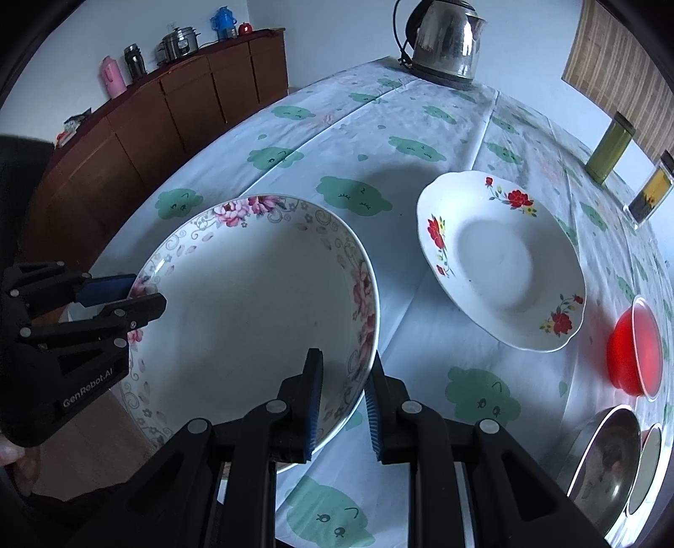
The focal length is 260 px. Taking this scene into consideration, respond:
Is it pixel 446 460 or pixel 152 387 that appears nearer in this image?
pixel 446 460

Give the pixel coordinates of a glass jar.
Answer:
[651,189]

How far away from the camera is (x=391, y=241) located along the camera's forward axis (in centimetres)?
20.4

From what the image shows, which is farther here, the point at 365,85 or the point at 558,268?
the point at 365,85

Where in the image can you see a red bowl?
(634, 345)

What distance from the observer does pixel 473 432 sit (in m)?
0.065

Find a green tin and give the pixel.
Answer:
[611, 147]

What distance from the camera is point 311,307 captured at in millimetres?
159

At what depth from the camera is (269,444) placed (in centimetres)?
6.2

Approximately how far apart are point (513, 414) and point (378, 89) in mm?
509

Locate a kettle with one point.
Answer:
(447, 42)

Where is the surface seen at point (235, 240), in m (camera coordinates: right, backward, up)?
(-0.076, -0.177, 0.036)

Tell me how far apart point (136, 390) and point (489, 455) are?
0.189m

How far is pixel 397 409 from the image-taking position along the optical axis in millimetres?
75

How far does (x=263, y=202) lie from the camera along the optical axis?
16.9 centimetres

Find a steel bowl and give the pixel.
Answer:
(606, 455)

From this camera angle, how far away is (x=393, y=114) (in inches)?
12.21

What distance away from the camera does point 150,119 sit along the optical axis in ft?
3.373

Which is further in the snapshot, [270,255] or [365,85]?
[365,85]

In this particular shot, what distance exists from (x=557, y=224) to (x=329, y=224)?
0.232 meters

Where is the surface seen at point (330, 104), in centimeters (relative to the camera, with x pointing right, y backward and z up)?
(-1.3, -32.3, 28.5)

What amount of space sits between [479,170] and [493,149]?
0.275 ft
